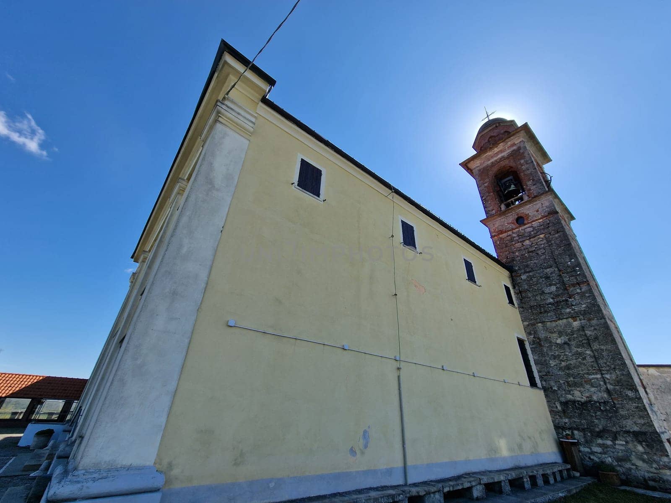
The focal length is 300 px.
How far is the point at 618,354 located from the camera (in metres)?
7.98

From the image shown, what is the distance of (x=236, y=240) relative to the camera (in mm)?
4168

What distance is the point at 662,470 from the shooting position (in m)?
6.70

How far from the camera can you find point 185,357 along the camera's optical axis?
319 centimetres

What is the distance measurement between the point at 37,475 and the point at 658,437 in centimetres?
1251

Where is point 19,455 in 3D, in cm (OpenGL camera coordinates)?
(-739, -479, -692)

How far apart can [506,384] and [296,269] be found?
665 cm

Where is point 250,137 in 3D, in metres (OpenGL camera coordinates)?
(-1.46, 1.96, -5.07)

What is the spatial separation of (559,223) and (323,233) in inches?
373

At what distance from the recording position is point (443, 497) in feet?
14.7

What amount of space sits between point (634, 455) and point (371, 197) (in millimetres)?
8888

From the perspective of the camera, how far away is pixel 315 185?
19.1 feet

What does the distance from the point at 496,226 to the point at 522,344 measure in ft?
15.5

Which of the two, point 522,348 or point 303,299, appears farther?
point 522,348

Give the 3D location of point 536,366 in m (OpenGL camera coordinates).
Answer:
(6.31, -3.62, -9.28)

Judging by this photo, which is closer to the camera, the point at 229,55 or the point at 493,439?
the point at 229,55

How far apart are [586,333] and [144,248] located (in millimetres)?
14923

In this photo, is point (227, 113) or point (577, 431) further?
point (577, 431)

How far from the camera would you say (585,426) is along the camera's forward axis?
26.4 ft

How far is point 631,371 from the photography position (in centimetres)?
785

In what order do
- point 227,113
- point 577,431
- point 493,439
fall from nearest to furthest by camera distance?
point 227,113 → point 493,439 → point 577,431

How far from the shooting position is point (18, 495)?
341cm

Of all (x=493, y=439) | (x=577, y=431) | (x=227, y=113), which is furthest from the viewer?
(x=577, y=431)
